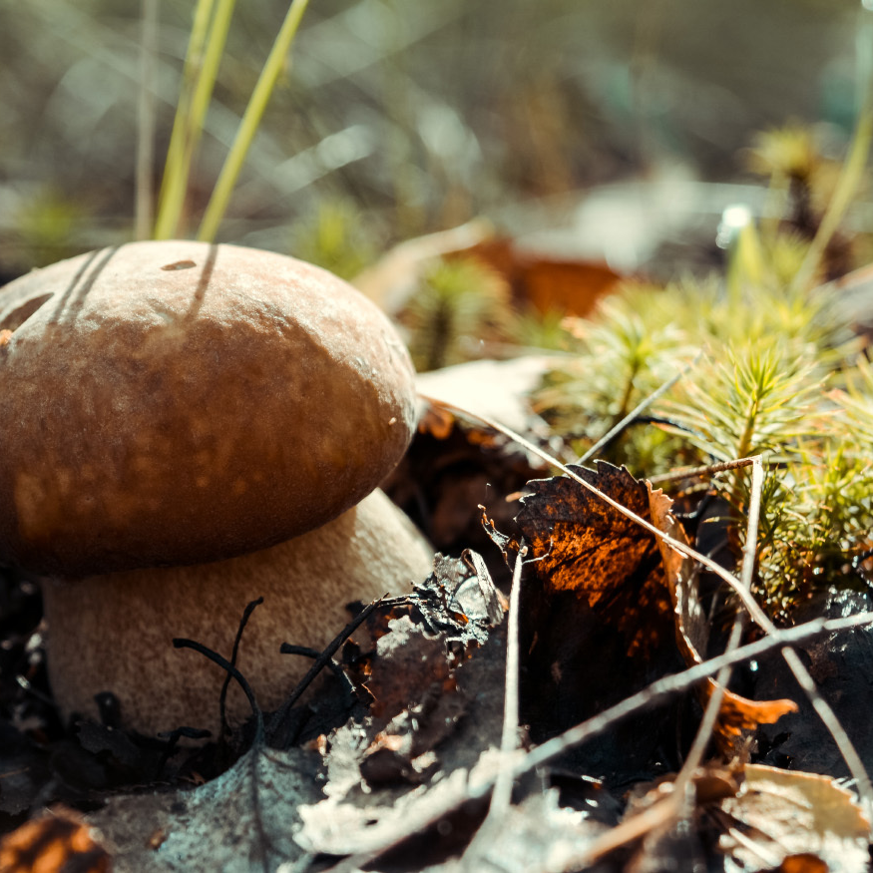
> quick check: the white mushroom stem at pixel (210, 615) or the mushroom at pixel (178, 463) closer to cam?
mushroom
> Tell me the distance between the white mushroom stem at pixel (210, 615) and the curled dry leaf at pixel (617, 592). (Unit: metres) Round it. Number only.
0.06
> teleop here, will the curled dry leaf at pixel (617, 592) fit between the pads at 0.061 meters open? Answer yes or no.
Yes.
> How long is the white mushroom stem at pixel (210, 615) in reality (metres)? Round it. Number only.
0.07
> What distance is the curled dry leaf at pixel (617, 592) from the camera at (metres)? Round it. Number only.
0.15
